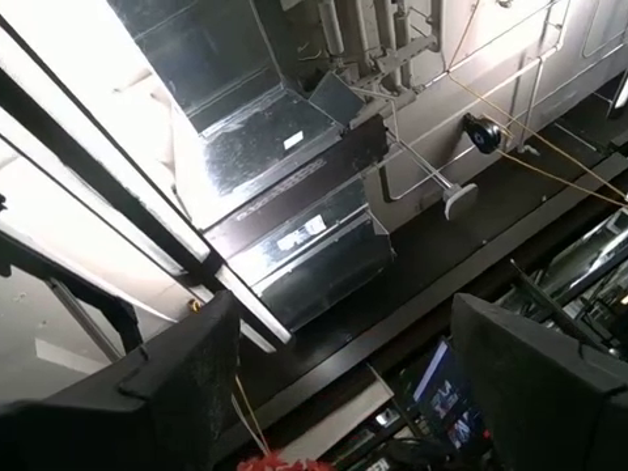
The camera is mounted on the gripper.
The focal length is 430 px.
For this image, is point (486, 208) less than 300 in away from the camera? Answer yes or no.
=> yes
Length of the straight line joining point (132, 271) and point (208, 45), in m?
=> Going straight from point (132, 271) to point (208, 45) covers 1.811 m.
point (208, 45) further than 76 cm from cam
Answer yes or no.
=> yes
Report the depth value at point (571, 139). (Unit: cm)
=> Looking through the camera, point (571, 139) is about 361.4 cm away.
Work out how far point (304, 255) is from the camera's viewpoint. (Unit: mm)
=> The camera sees point (304, 255) at a depth of 2743 mm.
